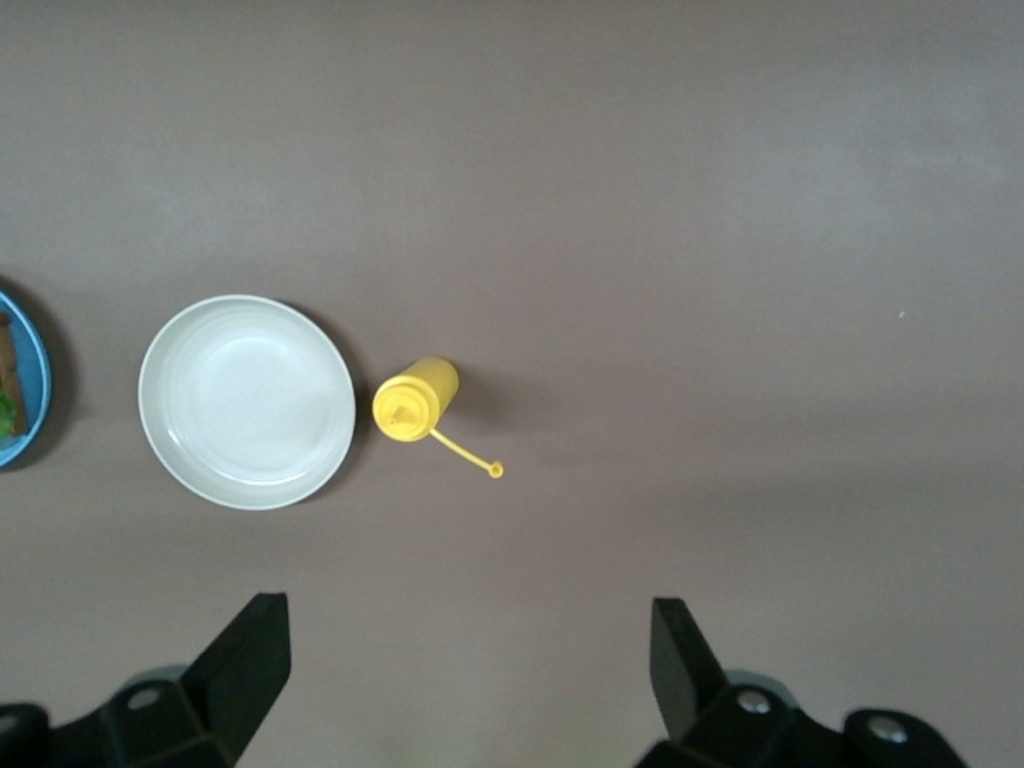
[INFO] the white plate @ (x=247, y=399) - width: 19.6 centimetres
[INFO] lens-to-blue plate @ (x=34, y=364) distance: 57.0 centimetres
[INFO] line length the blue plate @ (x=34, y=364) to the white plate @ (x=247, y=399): 19.9 centimetres
